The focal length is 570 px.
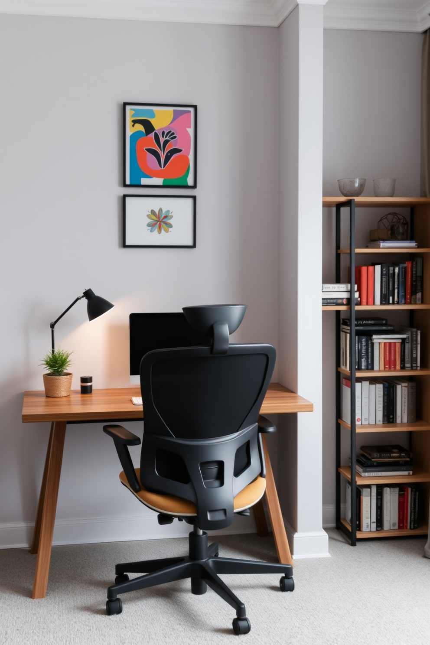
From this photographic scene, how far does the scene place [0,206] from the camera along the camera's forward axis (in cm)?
280

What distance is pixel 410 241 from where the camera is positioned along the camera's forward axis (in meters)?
2.96

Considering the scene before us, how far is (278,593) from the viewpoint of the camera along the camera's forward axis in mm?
2414

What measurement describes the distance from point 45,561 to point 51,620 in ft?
0.82

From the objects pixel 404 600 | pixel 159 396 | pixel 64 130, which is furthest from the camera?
pixel 64 130

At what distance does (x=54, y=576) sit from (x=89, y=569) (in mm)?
159

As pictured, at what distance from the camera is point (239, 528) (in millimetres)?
3059

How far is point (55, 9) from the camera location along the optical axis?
278 centimetres

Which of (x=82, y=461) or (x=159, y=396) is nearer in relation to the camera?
(x=159, y=396)

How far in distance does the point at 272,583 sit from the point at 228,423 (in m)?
0.91

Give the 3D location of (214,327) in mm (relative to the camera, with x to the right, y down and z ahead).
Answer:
(-2, 18, 1906)

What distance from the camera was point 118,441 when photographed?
2.16m

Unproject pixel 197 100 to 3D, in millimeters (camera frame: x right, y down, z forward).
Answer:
(-91, -1152, 2943)

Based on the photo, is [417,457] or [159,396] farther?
[417,457]

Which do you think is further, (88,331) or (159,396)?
(88,331)

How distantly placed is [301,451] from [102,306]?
1187mm

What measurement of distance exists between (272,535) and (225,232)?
5.36 ft

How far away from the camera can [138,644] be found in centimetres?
207

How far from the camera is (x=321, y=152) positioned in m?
2.72

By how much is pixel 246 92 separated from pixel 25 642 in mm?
2696

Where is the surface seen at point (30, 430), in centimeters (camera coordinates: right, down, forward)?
(-95, 55, 290)

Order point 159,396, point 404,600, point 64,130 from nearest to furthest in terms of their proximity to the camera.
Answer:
point 159,396
point 404,600
point 64,130

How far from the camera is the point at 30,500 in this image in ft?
9.52
